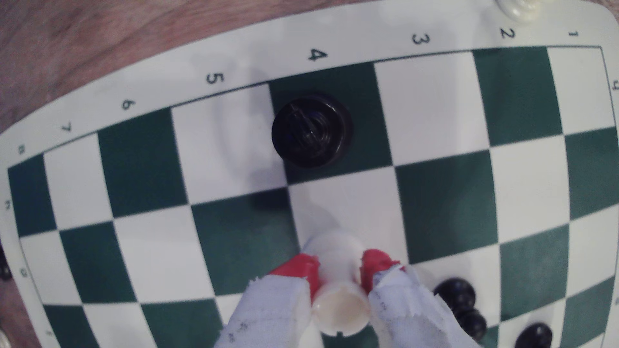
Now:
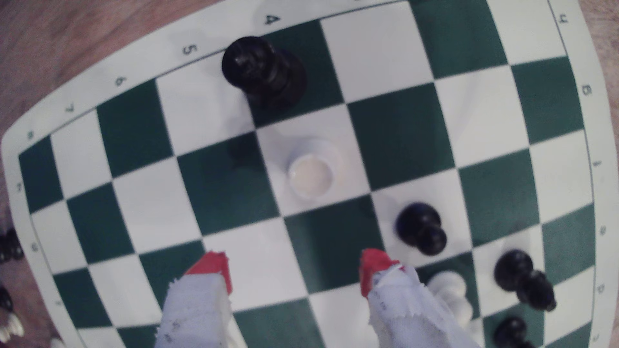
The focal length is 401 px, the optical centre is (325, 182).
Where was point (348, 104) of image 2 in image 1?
[397, 168]
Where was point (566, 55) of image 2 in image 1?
[614, 125]
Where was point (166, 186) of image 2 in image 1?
[177, 236]
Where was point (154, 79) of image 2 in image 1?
[169, 109]
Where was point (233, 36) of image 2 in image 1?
[270, 71]
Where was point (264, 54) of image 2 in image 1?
[327, 121]
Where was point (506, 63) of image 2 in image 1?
[561, 133]
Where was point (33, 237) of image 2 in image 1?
[22, 262]
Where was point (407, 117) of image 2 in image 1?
[458, 187]
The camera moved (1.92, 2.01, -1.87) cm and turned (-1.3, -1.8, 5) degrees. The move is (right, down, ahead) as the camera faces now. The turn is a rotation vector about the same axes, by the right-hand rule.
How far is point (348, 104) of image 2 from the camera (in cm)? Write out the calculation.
Match in image 1: (397, 168)
Lens distortion: small
Without the rotation = (397, 168) rotated by (1.3, 1.8, -5) degrees = (408, 152)
Parallax in x = 408 - 348 = 60 px
Pixels from centre = 408 - 325 = 83 px
Depth = (focal length * move right - pixels from centre * move ahead) / parallax = (401 * 1.92 - 83 * (-1.87)) / 60 = (769.92 - (-155.21)) / 60 = 925.13 / 60 = 15.4 cm
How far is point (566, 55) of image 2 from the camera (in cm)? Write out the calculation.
Match in image 1: (614, 125)
Lens distortion: too large to triangulate
Depth by eye ≈ 14.7 cm
